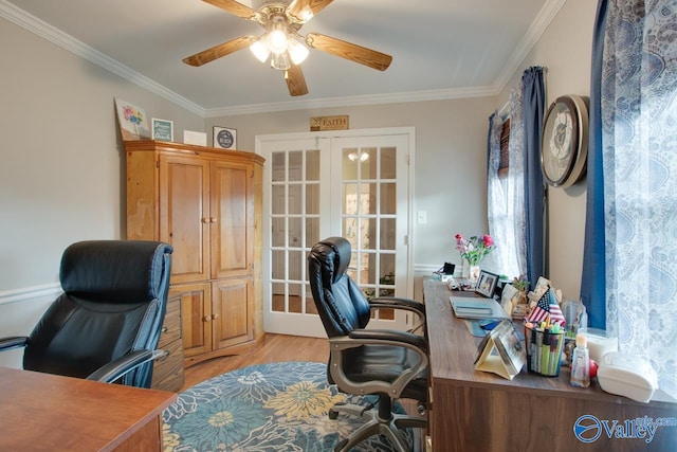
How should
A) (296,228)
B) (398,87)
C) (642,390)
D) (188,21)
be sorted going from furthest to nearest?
1. (296,228)
2. (398,87)
3. (188,21)
4. (642,390)

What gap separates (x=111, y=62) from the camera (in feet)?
7.45

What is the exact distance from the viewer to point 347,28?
73.2 inches

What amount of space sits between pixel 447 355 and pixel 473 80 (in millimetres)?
2402

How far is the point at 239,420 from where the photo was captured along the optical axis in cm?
181

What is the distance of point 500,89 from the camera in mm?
2537

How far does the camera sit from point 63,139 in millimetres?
2006

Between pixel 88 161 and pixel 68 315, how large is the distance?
1368 millimetres

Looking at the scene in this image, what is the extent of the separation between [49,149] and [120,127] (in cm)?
56

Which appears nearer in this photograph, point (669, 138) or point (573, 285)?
point (669, 138)

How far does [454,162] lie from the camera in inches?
109

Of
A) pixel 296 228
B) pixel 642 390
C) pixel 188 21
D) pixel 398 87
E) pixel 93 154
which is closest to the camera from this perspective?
pixel 642 390

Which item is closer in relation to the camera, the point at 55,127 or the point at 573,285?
the point at 573,285

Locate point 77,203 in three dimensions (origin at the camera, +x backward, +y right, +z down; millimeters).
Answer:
(-2096, -1845, -157)

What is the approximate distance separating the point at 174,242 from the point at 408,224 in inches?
81.7

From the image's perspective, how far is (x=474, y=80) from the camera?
255cm

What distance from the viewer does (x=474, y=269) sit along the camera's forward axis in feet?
7.39

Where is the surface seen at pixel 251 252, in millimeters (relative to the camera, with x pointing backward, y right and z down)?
(-2824, -832, 252)

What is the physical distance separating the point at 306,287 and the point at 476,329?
6.78 ft

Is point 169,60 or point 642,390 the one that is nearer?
point 642,390

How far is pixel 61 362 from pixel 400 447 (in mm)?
1554

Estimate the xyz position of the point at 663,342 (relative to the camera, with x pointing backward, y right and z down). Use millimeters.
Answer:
(-855, 939, 336)

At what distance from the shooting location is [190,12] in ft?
5.58
